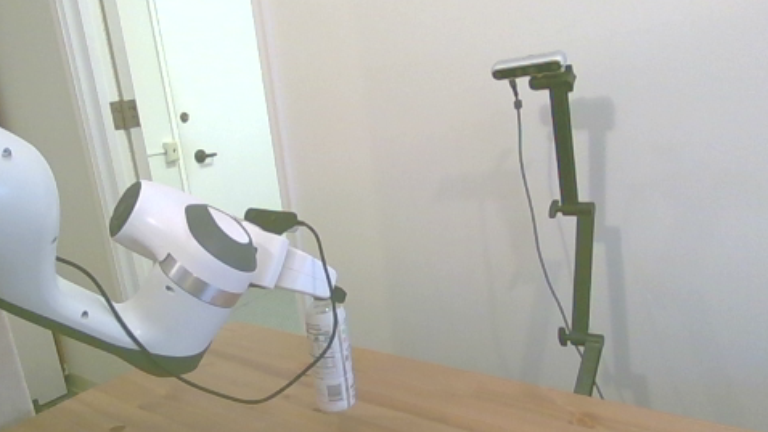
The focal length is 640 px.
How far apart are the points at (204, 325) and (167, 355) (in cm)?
4.9
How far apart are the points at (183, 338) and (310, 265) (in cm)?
18.1
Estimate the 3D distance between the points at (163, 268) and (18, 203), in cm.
18.4
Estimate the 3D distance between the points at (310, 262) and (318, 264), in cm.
1.2
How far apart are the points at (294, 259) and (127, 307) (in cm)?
19.7
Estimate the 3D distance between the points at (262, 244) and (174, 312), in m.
0.148
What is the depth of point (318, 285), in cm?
77.0
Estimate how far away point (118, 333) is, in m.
0.629
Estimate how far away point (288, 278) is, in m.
0.750
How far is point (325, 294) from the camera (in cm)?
77.7
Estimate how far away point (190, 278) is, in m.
0.637
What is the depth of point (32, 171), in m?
0.500
